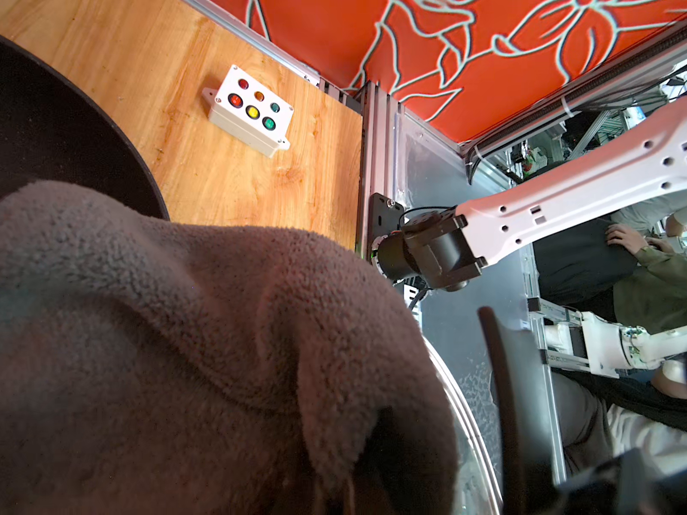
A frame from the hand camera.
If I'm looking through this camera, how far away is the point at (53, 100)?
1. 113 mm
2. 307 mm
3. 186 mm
3
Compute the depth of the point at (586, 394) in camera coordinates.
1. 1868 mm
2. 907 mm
2
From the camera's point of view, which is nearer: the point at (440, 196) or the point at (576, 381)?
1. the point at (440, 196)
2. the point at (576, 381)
1
